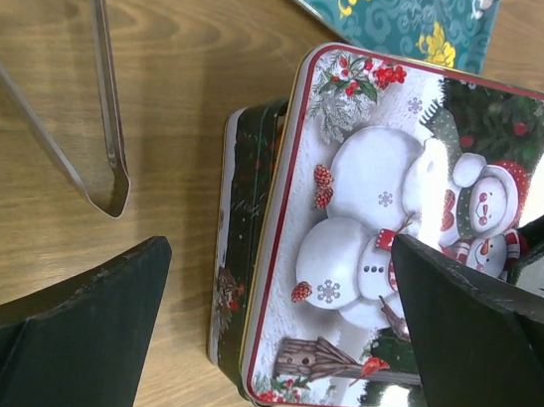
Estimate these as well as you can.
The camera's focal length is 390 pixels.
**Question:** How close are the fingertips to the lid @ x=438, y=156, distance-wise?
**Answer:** approximately 8.4 cm

